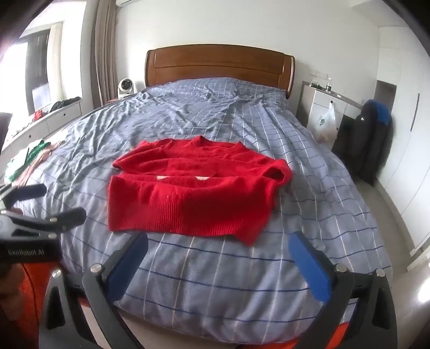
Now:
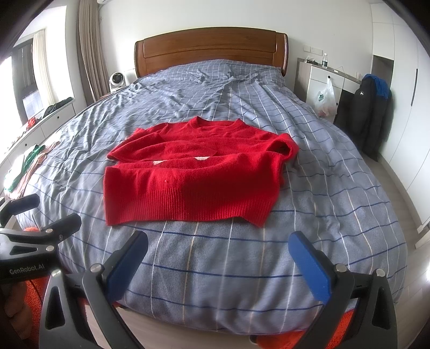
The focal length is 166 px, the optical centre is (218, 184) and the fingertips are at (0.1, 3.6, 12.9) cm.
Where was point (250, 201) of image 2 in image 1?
[242, 221]
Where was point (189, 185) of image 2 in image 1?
[189, 202]
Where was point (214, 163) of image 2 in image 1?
[213, 184]
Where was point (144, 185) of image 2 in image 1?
[146, 197]
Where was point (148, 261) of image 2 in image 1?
[145, 267]
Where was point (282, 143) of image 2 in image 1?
[277, 169]
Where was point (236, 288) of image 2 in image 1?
[224, 298]
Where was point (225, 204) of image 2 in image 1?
[219, 222]
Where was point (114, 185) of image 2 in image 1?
[118, 194]
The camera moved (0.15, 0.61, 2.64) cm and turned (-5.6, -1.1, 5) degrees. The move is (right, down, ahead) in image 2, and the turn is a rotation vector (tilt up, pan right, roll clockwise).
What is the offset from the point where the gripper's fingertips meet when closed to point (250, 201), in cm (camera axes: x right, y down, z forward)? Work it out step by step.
Same point in image 1: (242, 221)
Lens distortion: small
With the camera's turn undone = (242, 221) rotated by (5.6, 1.1, -5) degrees = (247, 202)
Disparity in x = 247 - 250 = -3 px, too small to triangulate
Depth ~ 24.6 cm
Right of the camera = (x - centre x) * depth / focal length = (250 - 218) * 24.6 / 166 = 4.7 cm
Down from the camera = (y - centre y) * depth / focal length = (201 - 184) * 24.6 / 166 = 2.5 cm
From the fingertips = (right, down, depth) - fingertips = (4.7, 2.5, 24.6) - (0.1, 3.6, 12.9) = (4.6, -1.1, 11.7) cm
If I closed now, would that point be between the fingertips? no
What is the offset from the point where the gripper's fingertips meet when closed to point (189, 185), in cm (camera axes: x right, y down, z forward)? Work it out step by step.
Same point in image 1: (189, 202)
Lens distortion: small
With the camera's turn undone = (189, 202) rotated by (5.6, 1.1, -5) degrees = (193, 188)
Disparity in x = 193 - 189 = 4 px, too small to triangulate
Depth ~ 23.8 cm
Right of the camera = (x - centre x) * depth / focal length = (189 - 218) * 23.8 / 166 = -4.2 cm
Down from the camera = (y - centre y) * depth / focal length = (185 - 184) * 23.8 / 166 = 0.1 cm
From the fingertips = (right, down, depth) - fingertips = (-4.2, 0.1, 23.8) - (0.1, 3.6, 12.9) = (-4.3, -3.5, 10.9) cm
If I closed now, would that point be between the fingertips? no
